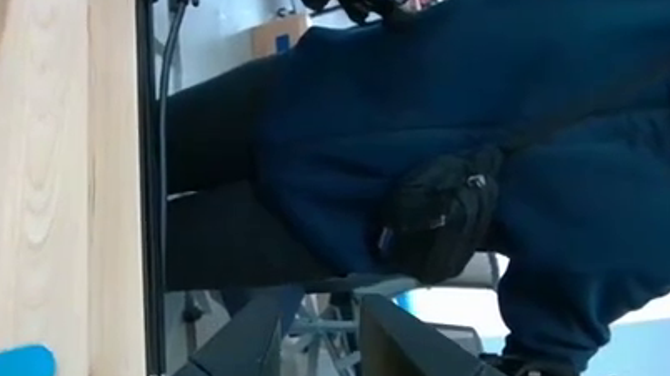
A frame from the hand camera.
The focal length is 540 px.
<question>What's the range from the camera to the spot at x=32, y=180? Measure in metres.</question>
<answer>0.254m.</answer>
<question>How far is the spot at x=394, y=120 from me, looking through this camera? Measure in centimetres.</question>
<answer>48.8cm.</answer>
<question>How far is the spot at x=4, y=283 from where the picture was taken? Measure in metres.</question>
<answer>0.224m.</answer>
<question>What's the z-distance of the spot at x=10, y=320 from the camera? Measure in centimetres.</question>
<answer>22.4cm.</answer>
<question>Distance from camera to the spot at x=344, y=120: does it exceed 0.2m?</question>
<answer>Yes.</answer>
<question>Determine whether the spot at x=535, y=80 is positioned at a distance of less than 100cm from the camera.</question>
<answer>Yes.</answer>
